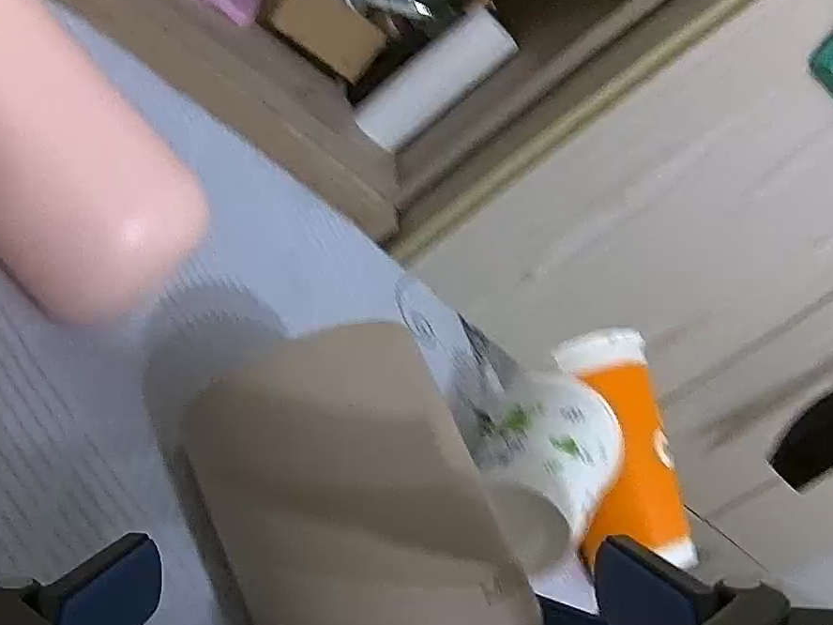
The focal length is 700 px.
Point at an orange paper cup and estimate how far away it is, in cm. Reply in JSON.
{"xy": [642, 508], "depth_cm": 35.4}
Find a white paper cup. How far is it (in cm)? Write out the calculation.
Location: (552, 448)
Edges: (487, 436), (598, 502)
Apparent span = √((598 - 487)² + (502 - 436)²) = 129 px
True span ≈ 5.9 cm
Distance from the camera = focal length × true span / apparent span = 700 × 5.9 / 129 = 32.0 cm
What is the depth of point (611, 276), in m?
0.68
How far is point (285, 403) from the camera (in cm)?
17.6
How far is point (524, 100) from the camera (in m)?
0.61
